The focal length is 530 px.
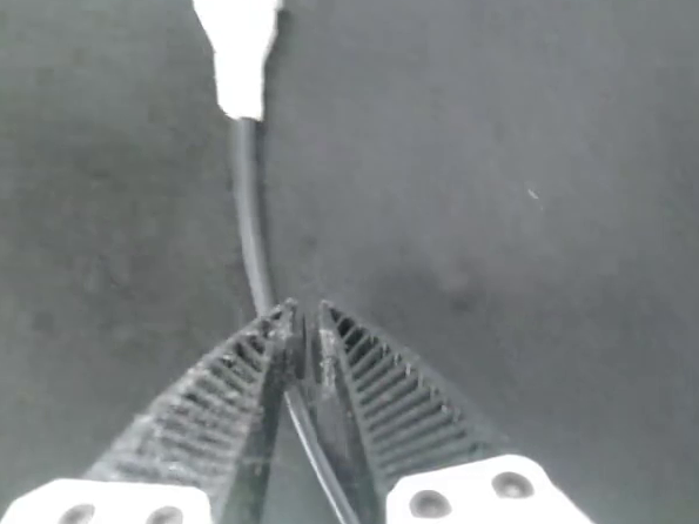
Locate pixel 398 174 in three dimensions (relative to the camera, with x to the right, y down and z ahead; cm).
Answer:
(1.4, -2.5, 15.4)

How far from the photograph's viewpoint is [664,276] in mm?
153

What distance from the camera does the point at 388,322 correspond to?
6.05 inches

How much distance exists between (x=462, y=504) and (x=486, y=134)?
0.108m

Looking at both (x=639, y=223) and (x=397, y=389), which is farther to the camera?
(x=639, y=223)

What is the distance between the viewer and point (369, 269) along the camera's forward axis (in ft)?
0.504

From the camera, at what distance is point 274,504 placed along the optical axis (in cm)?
15.3

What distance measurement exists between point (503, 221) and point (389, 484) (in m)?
0.093

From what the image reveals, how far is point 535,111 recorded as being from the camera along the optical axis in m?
0.154

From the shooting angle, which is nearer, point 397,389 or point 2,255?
point 397,389

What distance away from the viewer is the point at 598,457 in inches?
6.01

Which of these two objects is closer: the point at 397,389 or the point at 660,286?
the point at 397,389

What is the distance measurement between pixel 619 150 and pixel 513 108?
0.033 m

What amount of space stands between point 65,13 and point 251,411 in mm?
134

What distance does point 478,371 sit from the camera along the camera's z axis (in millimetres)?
153

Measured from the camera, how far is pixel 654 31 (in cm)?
15.3

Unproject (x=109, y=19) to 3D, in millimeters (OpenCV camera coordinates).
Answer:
(-70, -71, 155)
